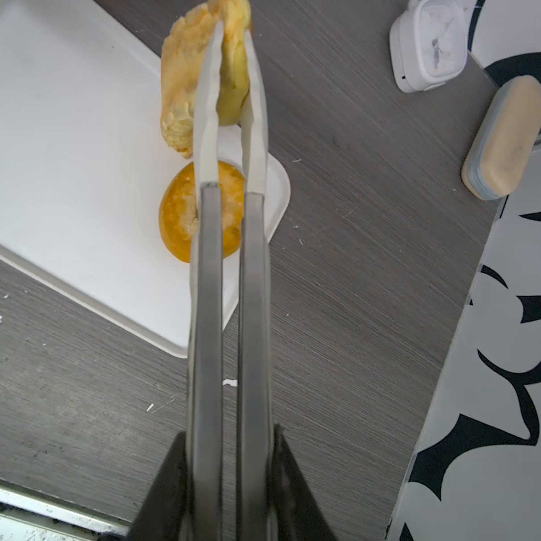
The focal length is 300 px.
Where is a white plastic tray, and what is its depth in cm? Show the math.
Location: (20, 147)
Edge pixels: (18, 268), (145, 46)
Span in pixels = sqrt((145 - 18)^2 + (268 - 46)^2) = 256 px
Physical span ≈ 22.7 cm
Distance from the camera = focal length * physical span / span in pixels = 300 * 22.7 / 256 = 26.6 cm
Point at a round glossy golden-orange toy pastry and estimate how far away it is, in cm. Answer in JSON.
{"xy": [177, 213], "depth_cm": 27.1}
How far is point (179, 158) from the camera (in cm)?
30.5
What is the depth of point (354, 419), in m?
0.379
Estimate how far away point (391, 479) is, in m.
0.398
